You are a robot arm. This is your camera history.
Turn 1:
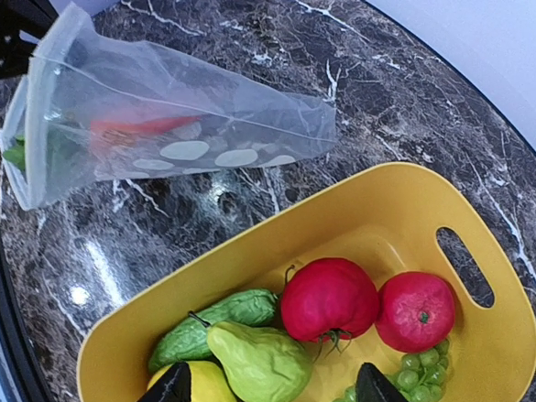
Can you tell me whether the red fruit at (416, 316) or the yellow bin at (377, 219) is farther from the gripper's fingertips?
The yellow bin
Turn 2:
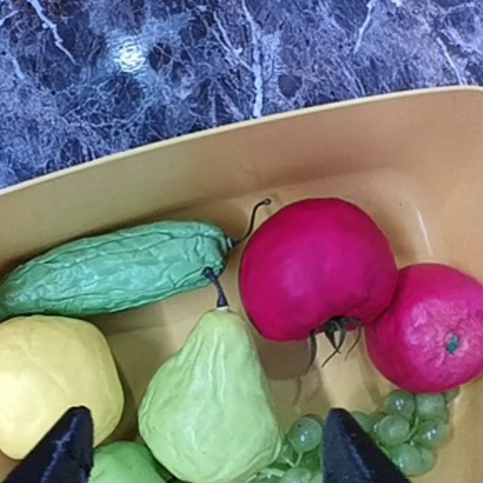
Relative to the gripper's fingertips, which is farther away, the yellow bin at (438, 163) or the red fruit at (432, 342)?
The yellow bin
